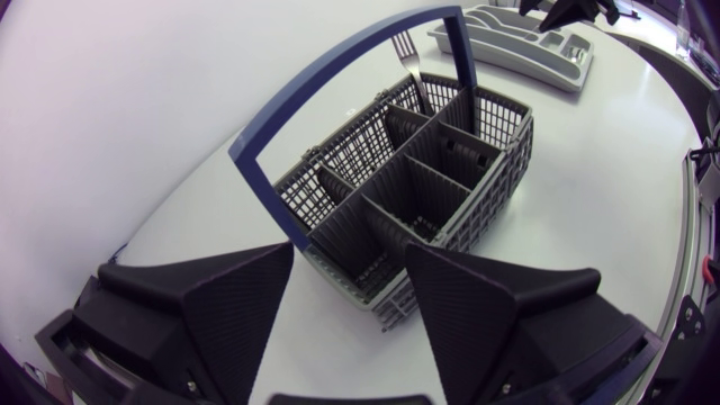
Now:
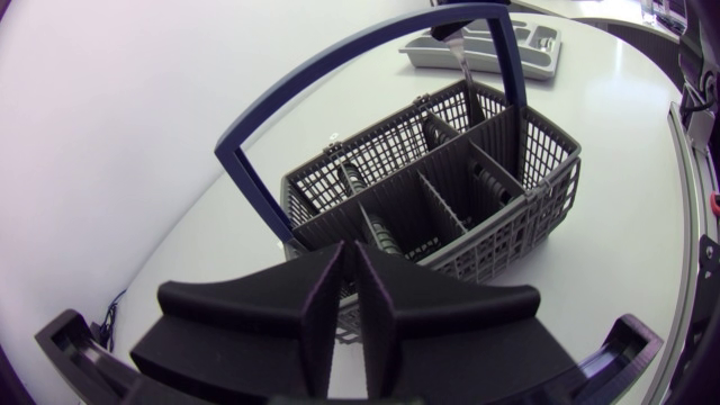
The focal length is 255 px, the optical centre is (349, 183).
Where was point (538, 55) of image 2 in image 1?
[567, 65]
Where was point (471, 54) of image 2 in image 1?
[500, 51]
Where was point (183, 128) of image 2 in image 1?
[195, 88]
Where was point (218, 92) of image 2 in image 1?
[234, 54]
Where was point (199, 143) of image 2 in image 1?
[210, 104]
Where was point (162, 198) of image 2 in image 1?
[168, 157]
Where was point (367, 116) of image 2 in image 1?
hidden
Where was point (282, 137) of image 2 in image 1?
hidden
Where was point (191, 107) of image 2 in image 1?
[205, 67]
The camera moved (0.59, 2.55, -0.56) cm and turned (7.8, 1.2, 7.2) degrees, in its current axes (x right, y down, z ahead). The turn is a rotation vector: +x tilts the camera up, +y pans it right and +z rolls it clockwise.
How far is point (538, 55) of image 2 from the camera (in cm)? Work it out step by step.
Same point in image 1: (567, 65)
Lens distortion: too large to triangulate
Depth by eye ≈ 36.1 cm
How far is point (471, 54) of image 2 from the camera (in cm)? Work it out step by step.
Same point in image 1: (500, 51)
Lens distortion: too large to triangulate
Depth by eye ≈ 41.3 cm
